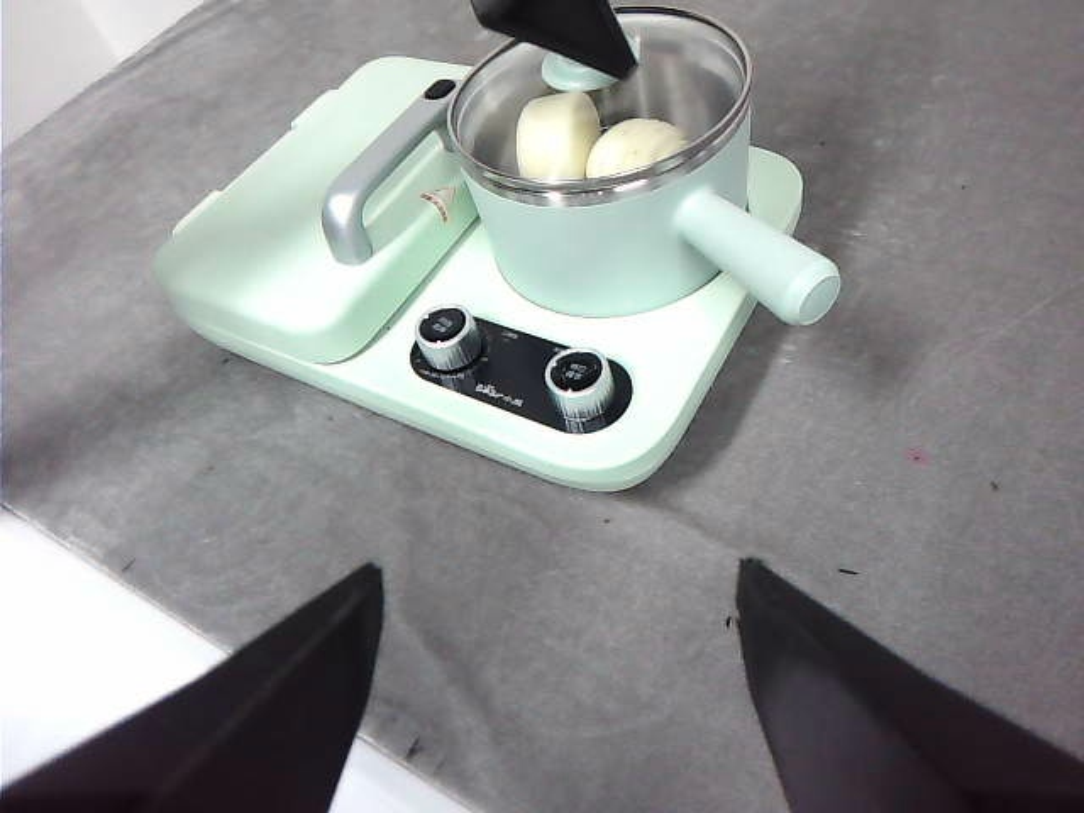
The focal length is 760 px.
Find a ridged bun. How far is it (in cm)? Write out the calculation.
Position in the image: (637, 146)
Edges: (586, 167), (673, 125)
Apparent size = sqrt((673 - 586)**2 + (167 - 125)**2) = 97 px
Real size ~ 5.1 cm
Distance = focal length * real size / apparent size = 760 * 5.1 / 97 = 40.0 cm
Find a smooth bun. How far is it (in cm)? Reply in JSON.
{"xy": [556, 136], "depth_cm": 42.2}
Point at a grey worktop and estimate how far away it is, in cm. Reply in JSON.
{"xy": [951, 508], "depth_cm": 37.5}
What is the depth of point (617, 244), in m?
0.379
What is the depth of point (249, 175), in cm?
52.2
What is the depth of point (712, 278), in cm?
42.4
